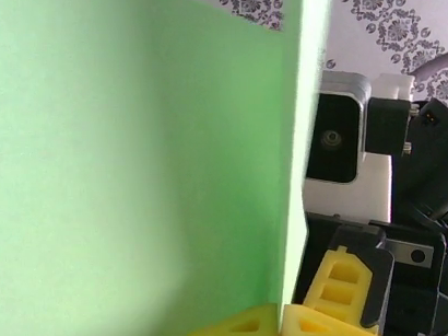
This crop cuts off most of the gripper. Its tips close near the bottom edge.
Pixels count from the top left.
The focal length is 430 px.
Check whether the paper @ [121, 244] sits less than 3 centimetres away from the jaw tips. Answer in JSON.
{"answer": false}

